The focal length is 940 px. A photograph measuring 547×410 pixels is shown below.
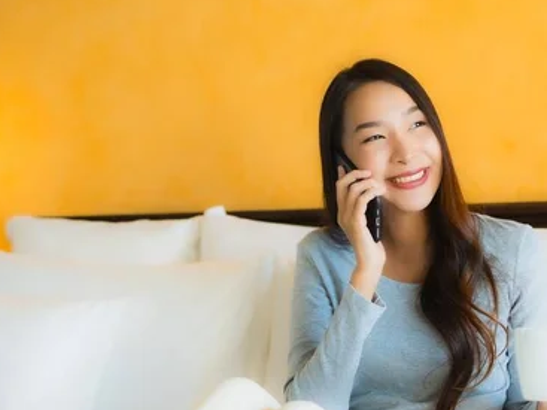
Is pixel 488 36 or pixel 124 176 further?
pixel 124 176

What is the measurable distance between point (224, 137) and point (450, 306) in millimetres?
1165

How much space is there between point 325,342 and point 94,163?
149 centimetres

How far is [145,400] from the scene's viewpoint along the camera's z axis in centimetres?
195

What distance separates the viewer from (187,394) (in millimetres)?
1912

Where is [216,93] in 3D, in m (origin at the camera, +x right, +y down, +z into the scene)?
(-0.15, -0.30, 2.52)

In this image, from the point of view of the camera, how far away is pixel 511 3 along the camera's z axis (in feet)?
6.58

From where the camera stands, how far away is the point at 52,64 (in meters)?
2.87

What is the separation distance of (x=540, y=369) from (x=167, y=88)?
67.6 inches

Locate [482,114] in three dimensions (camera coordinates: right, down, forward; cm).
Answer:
(46, -20, 205)

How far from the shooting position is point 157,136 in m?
2.65

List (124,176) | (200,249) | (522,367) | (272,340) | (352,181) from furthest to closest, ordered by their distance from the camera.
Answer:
(124,176), (200,249), (272,340), (352,181), (522,367)

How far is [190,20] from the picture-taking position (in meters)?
2.57

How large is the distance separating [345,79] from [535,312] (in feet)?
1.64

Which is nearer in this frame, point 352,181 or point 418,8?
point 352,181

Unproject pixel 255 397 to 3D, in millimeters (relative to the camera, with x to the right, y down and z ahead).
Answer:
(-24, 259, 1255)

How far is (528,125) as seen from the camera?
6.54 feet

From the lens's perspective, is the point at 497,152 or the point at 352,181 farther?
the point at 497,152

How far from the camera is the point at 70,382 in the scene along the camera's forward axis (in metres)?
1.96

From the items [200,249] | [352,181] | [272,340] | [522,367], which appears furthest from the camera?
[200,249]

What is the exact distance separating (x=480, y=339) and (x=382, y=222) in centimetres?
29

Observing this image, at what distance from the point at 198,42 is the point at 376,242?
1182 mm

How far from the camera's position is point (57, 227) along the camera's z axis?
2.48 meters
